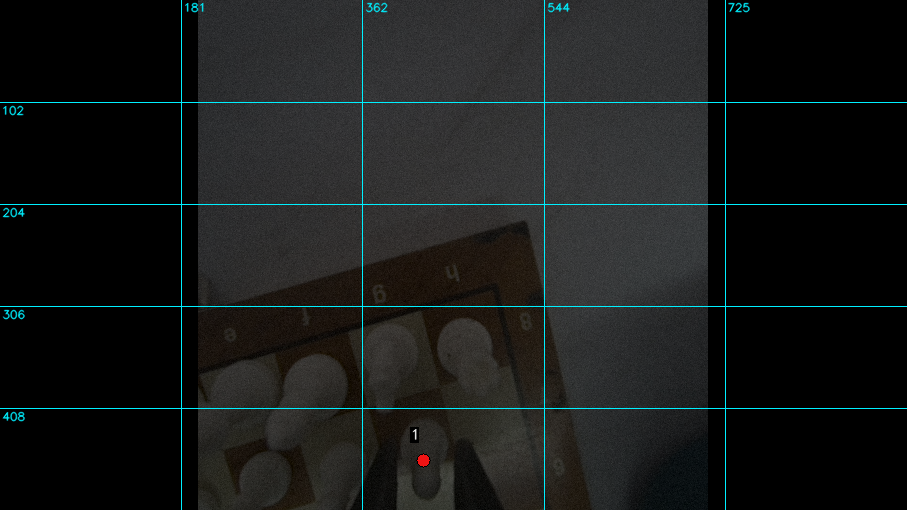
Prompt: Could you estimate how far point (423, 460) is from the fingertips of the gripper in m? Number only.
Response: 0.005

